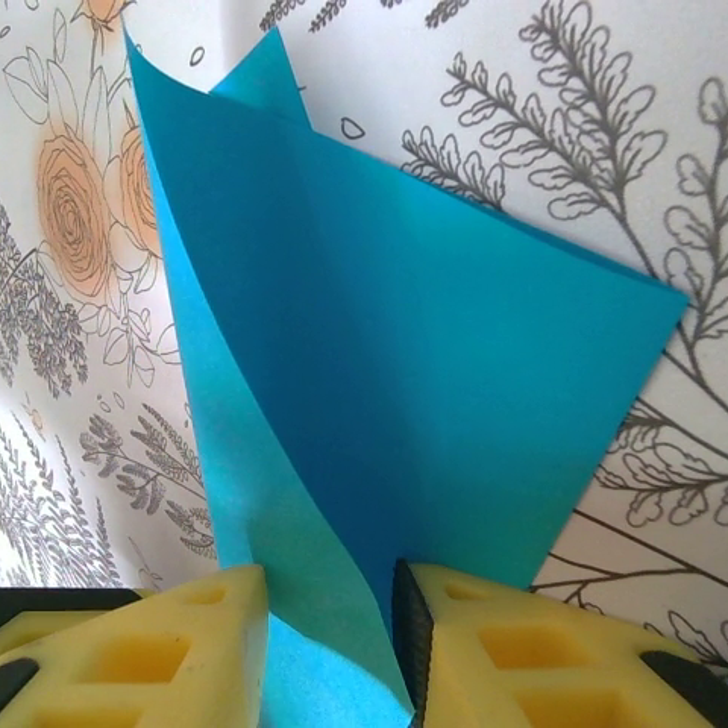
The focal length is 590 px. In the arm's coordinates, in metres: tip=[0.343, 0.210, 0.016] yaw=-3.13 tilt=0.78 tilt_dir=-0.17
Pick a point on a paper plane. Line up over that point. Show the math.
Paper plane: at (417, 379)
Spot straight below the gripper: (338, 589)
Error right in the image ~ 0.011 m
Error up in the image ~ 0.037 m
Image right, in the arm's axes = (cos(yaw), sin(yaw)) = (cos(-3.13), sin(-3.13)) = (-1.000, -0.012)
Image up, in the arm's axes = (-sin(yaw), cos(yaw)) = (0.012, -1.000)
Move = error right * image right + error up * image up = 0.011 * (-1.000, -0.012) + 0.037 * (0.012, -1.000) = (-0.011, -0.037) m
Target = tip + move = (0.343, 0.210) + (-0.011, -0.037) = (0.332, 0.173) m
Length of the move = sqrt((-0.011)**2 + (-0.037)**2) = 0.039 m
Lined up before moving (within 0.02 m)? 0.039 >= 0.02, so no
